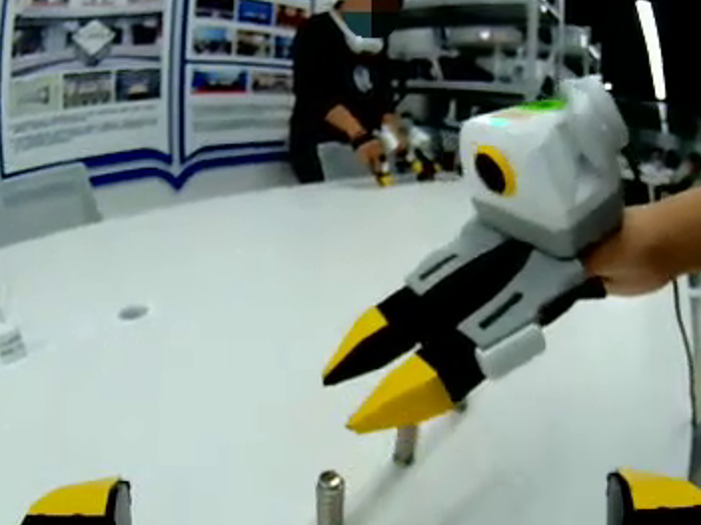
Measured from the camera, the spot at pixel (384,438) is 0.31 meters away.
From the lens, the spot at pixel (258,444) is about 0.30 meters away.
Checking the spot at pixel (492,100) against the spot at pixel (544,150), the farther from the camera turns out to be the spot at pixel (492,100).
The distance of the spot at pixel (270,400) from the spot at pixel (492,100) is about 2.51 meters.
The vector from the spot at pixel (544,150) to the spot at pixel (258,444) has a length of 0.28 meters.
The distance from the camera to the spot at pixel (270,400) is 0.35 meters.
